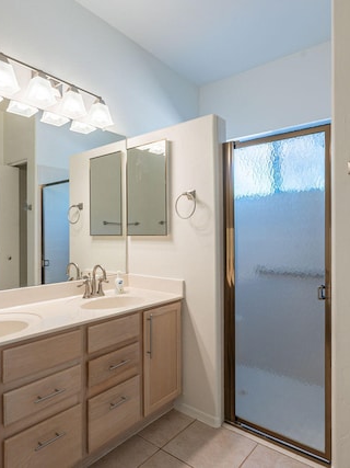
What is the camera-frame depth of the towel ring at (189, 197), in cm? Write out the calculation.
Edges: (185, 191), (185, 219)
True span across the view ≈ 20.6 cm
Span in pixels = 219 − 191 = 28 px
Focal length ≈ 290 px
Depth = focal length × true span ÷ span in pixels = 290 × 20.6 ÷ 28 = 213.4 cm
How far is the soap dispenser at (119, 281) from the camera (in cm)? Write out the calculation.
Edges: (119, 272), (119, 293)
True span across the view ≈ 16.7 cm
Span in pixels = 293 − 272 = 21 px
Depth = focal length × true span ÷ span in pixels = 290 × 16.7 ÷ 21 = 230.6 cm
